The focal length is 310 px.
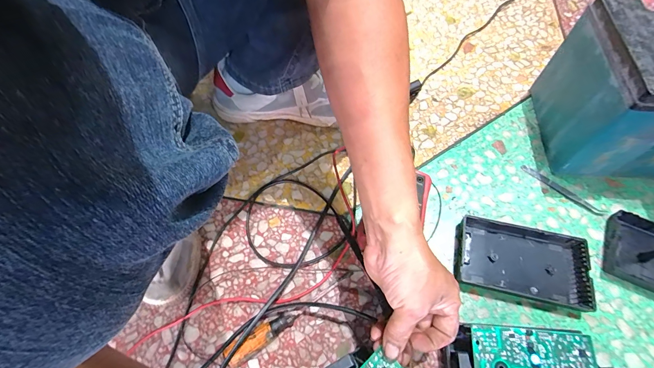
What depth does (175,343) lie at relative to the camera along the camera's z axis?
1.222 ft

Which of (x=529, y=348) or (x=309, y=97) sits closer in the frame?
(x=529, y=348)

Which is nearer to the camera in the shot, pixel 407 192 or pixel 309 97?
pixel 407 192

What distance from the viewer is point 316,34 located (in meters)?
0.28

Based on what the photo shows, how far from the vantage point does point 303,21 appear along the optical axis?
1.209 feet

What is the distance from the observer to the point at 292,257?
417mm

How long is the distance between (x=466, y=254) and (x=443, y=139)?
0.615ft

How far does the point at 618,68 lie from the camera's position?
352 millimetres

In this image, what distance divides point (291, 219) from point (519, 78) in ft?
1.56

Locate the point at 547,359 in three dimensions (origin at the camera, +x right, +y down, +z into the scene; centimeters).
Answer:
(22.8, 18.1, 32.0)

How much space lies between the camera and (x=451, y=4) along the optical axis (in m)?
0.66

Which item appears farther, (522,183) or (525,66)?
(525,66)

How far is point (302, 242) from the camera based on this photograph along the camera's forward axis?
0.43m

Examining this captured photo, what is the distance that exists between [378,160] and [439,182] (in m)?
0.23

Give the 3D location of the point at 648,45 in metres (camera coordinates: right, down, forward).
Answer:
(0.365, -0.158, 0.349)

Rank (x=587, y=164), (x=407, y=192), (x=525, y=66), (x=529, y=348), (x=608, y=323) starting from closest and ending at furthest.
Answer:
(x=407, y=192) < (x=529, y=348) < (x=608, y=323) < (x=587, y=164) < (x=525, y=66)

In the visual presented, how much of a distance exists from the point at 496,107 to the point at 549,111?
0.246 ft

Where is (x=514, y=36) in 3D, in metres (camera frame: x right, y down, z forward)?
(0.365, -0.288, 0.603)

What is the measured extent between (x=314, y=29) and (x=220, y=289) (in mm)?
323

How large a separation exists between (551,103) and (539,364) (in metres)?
0.37

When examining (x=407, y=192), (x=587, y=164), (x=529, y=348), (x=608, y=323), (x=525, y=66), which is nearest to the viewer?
(x=407, y=192)

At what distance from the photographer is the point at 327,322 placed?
0.38m

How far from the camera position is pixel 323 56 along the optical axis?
27.9cm
